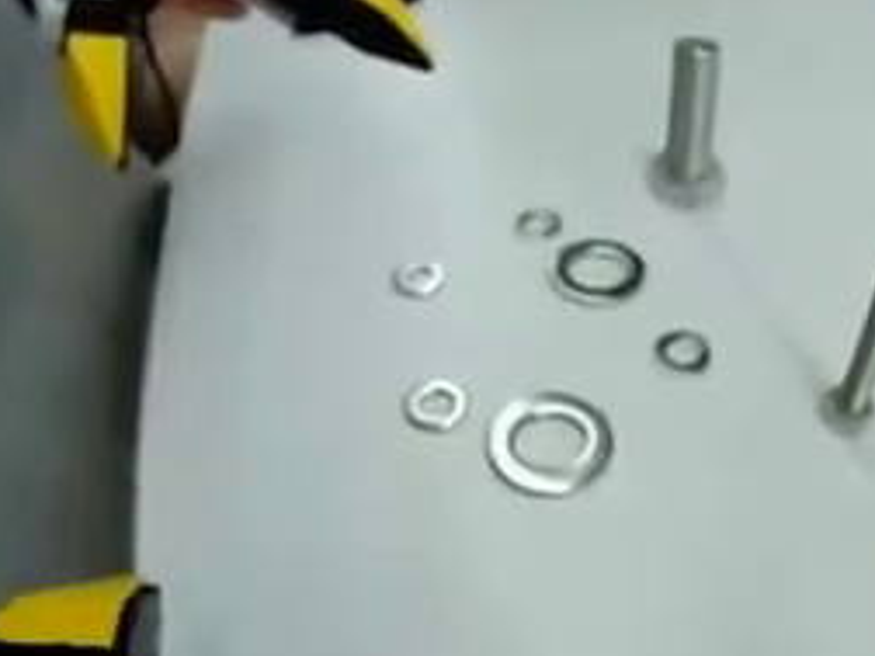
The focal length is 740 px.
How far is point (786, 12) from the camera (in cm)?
49.9
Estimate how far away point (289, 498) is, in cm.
19.7
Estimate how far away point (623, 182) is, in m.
0.317
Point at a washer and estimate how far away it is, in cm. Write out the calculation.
Position in the image: (536, 480)
Edges: (487, 446), (612, 446)
Size in pixels = 612 - 487 = 125 px
Actual size ≈ 3.6 cm
Depth = focal length · actual size / size in pixels = 740 · 3.6 / 125 = 21.3 cm
